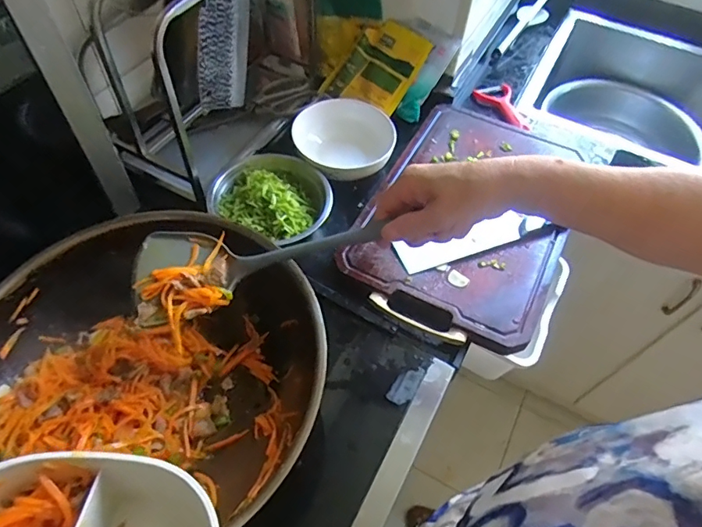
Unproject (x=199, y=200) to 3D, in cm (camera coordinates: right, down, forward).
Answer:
(-21.5, -8.9, 68.7)

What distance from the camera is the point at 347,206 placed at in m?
0.706

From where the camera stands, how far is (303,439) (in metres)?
0.395

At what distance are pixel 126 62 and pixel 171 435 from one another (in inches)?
19.37

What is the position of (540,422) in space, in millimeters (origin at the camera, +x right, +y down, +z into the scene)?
(529, 443, 1347)

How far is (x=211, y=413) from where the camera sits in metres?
0.475

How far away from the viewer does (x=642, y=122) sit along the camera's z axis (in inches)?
44.47

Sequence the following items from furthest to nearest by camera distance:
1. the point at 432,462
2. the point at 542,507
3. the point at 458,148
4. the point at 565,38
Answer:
the point at 432,462
the point at 565,38
the point at 458,148
the point at 542,507

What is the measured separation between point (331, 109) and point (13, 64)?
16.08 inches

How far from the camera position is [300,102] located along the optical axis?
836 mm

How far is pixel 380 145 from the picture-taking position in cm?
78.4

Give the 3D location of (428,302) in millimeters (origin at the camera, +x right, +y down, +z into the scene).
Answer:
(96, 48, 603)

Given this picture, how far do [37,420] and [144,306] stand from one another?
143mm

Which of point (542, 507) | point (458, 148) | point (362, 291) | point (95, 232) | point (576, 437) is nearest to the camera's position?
point (542, 507)

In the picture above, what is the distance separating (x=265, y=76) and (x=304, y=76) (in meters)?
0.073

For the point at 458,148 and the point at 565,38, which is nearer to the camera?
the point at 458,148

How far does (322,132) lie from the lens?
0.739 m

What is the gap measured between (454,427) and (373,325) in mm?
857

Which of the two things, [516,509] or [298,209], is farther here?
[298,209]

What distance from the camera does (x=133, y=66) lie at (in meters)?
0.659

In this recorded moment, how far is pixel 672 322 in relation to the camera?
913 millimetres

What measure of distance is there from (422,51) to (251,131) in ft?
0.990

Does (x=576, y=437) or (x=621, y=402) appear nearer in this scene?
(x=576, y=437)
